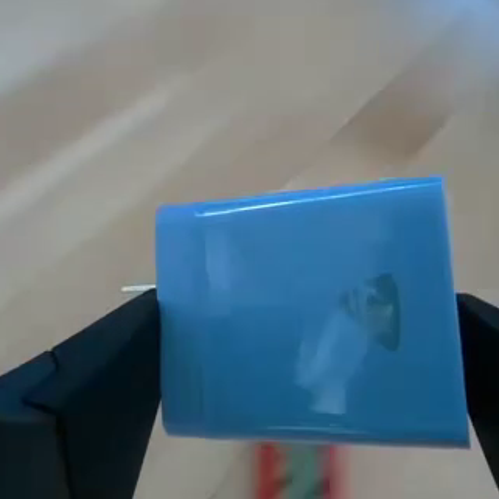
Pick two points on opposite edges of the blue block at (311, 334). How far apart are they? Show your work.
Actual span ≈ 4.5 cm
Edges: (306, 192), (315, 441)
Apparent span = sqrt((315 - 306)^2 + (441 - 192)^2) = 249 px
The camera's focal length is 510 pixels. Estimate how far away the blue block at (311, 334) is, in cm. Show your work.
Distance = focal length * actual span / apparent span = 510 * 4.5 / 249 = 9.2 cm
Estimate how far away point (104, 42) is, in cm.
29.8
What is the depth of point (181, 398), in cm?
9.5
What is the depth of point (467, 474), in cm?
25.2
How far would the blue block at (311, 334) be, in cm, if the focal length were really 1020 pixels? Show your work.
Distance = focal length * actual span / apparent span = 1020 * 4.5 / 249 = 18.4 cm
